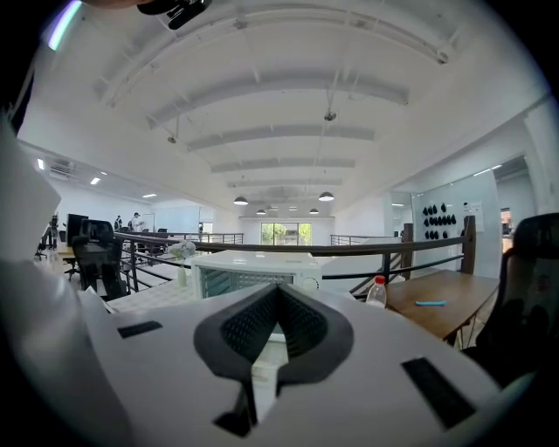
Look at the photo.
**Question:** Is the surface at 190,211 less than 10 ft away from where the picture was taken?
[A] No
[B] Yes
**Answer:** A

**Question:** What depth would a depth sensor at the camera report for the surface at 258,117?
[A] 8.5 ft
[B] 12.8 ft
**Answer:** A

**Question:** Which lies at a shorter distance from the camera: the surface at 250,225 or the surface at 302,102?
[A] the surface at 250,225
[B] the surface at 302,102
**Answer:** B

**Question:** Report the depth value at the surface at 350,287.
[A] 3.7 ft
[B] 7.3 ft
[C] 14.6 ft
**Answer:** B

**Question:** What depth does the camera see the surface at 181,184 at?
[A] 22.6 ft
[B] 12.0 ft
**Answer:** B

